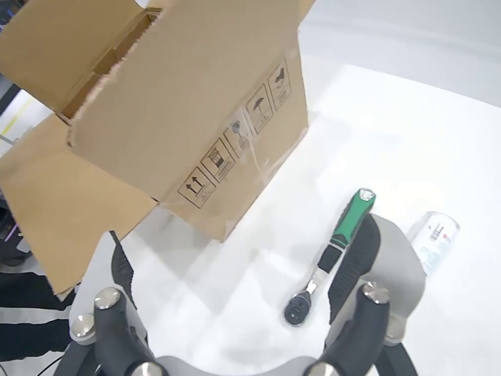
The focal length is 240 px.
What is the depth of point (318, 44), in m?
1.298
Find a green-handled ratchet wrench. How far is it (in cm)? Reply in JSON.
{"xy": [297, 310], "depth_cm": 28.5}
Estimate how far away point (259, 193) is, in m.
0.378
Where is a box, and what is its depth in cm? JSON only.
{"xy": [188, 97], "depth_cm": 17.9}
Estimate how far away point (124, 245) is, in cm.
43.6
